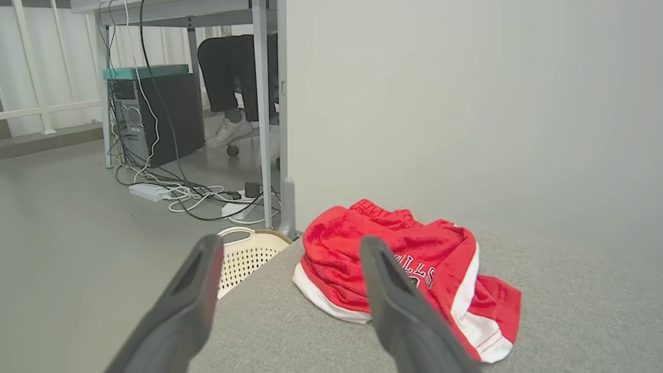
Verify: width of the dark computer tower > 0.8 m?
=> no
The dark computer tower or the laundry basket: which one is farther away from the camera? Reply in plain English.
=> The dark computer tower, I'd say.
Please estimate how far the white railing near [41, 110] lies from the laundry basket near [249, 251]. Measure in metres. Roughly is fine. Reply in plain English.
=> It's about 2.1 m.
